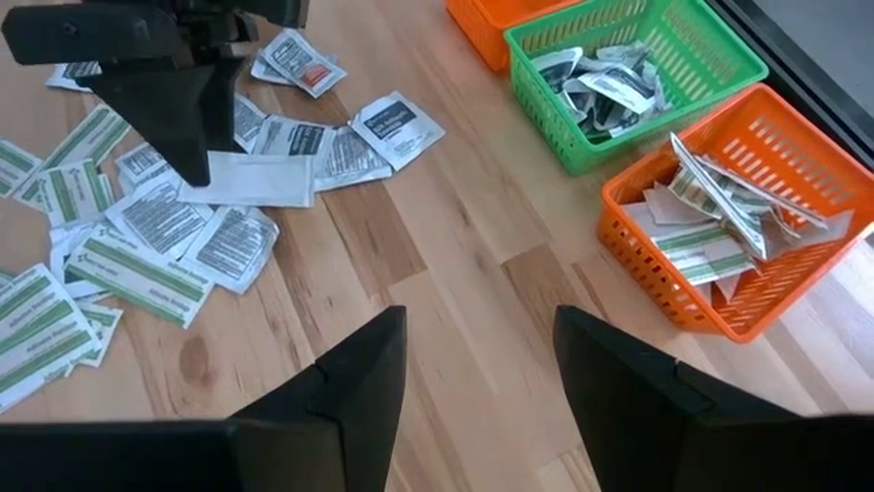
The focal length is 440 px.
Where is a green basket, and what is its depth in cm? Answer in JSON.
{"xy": [708, 66], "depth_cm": 32.9}
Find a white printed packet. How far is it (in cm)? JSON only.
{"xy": [392, 125], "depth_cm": 33.2}
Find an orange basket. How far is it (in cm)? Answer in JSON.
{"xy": [759, 138], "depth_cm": 30.6}
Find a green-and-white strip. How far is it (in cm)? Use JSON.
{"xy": [99, 134], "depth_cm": 32.2}
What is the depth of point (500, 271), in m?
0.297
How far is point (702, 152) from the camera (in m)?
0.325
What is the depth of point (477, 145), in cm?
33.4
